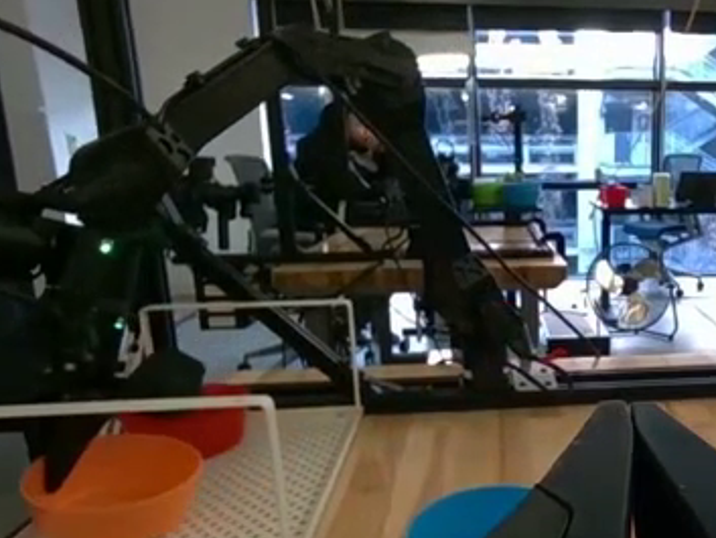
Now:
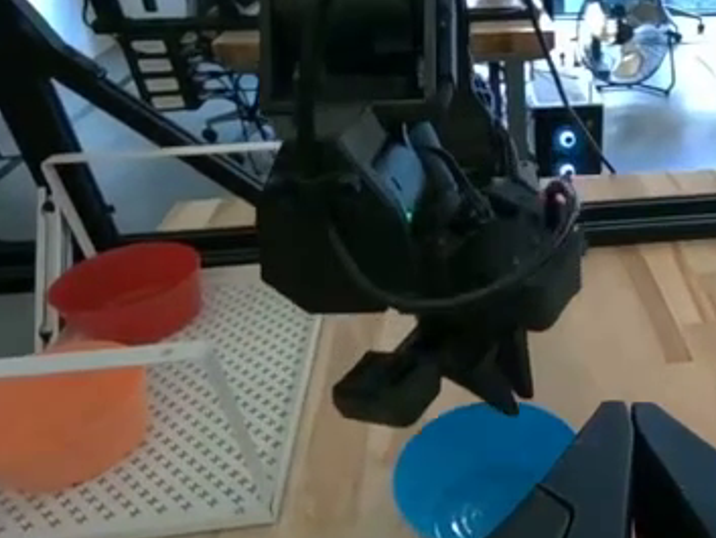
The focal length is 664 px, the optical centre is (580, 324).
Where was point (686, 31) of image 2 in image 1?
[687, 288]
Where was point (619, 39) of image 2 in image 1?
[626, 290]
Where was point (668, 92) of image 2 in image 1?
[671, 337]
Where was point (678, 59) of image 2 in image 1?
[680, 310]
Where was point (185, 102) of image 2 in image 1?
[236, 322]
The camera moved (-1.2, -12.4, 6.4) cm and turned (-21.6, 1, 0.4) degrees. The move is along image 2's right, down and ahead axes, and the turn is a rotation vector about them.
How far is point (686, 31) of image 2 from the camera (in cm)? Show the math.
Match in image 1: (687, 288)
Lens distortion: small
Corrected for the turn = (687, 288) rotated by (21.6, -1, -0.4) degrees = (684, 18)
Shift in y = 18 - 31 = -13 px
Pixels from centre = 18 - 324 = -306 px
Depth = (focal length * move down - pixels from centre * move ahead) / shift = (664 * (-12.4) - (-306) * 6.4) / (-13) = (-8233.6 - (-1958.4)) / (-13) = -6275.2 / (-13) = 482.7 cm
